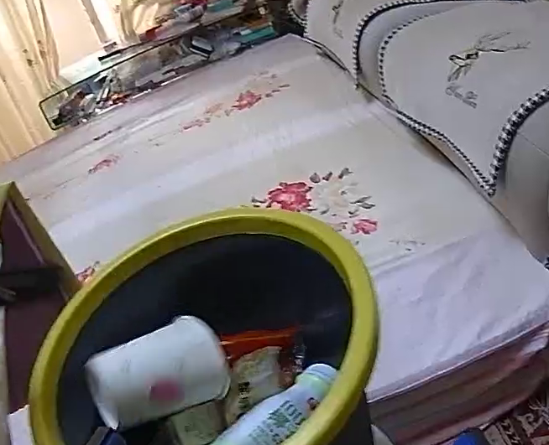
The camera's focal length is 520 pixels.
<question>Find the white paper cup and give the pixel.</question>
<answer>158,381</answer>
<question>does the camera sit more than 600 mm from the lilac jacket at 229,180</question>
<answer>Lilac jacket not found.</answer>
<question>How long would a straight line from the surface at 365,235 to the surface at 383,202 be (millimetres)?</question>
<answer>115 mm.</answer>
<question>Point to a red snack wrapper.</question>
<answer>262,343</answer>
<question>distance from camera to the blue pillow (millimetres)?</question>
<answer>Can't see any blue pillow.</answer>
<question>Locate a floral mattress and estimate the distance from the camera (millimetres).</question>
<answer>292,158, 1418 mm</answer>
